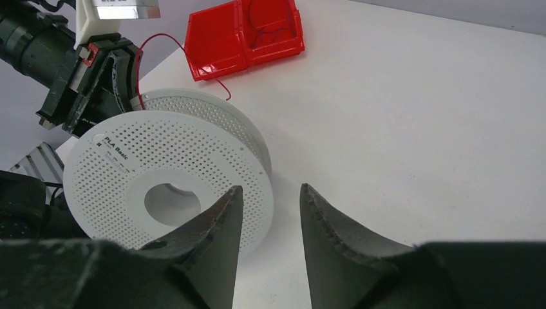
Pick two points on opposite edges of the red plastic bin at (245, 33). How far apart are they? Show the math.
Actual size ≈ 24.3 cm
Edges: (186, 50), (299, 17)
Apparent size = √((299 - 186)² + (50 - 17)²) = 118 px
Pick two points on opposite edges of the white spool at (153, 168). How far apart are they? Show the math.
Actual size ≈ 17.7 cm
Edges: (67, 162), (268, 177)
Apparent size = √((268 - 67)² + (177 - 162)²) = 202 px
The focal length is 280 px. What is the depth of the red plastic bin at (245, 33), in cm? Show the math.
Depth = focal length × actual size / apparent size = 280 × 24.3 / 118 = 57.7 cm
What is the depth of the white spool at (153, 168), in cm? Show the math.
Depth = focal length × actual size / apparent size = 280 × 17.7 / 202 = 24.5 cm
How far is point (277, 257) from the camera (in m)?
0.367
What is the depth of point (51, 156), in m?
0.634
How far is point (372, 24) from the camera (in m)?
0.580
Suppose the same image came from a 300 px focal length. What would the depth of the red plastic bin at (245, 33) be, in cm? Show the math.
Depth = focal length × actual size / apparent size = 300 × 24.3 / 118 = 61.8 cm
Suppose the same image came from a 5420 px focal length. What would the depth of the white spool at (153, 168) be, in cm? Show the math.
Depth = focal length × actual size / apparent size = 5420 × 17.7 / 202 = 474.9 cm
